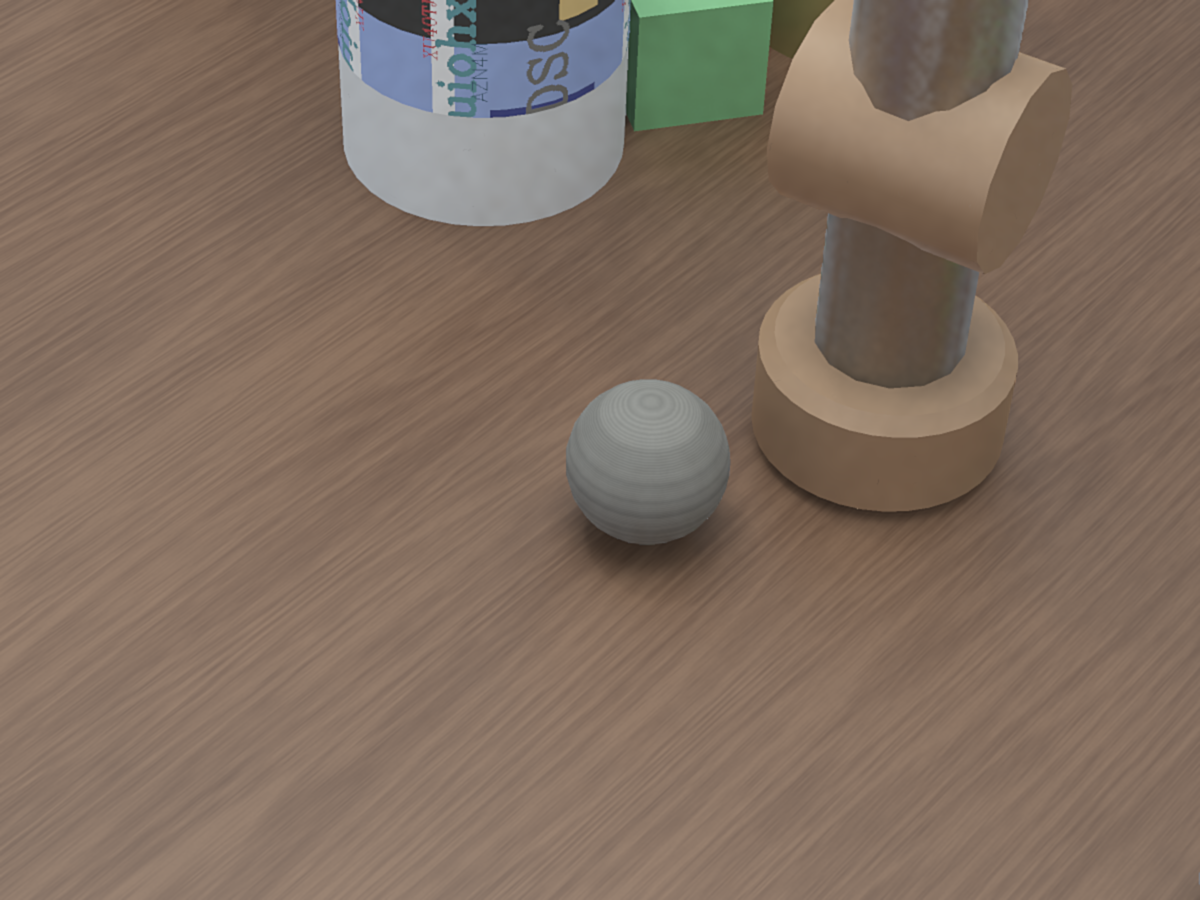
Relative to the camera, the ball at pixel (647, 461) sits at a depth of 618 mm.
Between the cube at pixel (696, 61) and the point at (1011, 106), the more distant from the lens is the cube at pixel (696, 61).
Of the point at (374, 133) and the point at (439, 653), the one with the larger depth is the point at (374, 133).
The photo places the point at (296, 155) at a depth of 765 mm.
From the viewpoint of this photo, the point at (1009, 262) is 737 mm away.
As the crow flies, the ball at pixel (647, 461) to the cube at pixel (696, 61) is 194 mm.
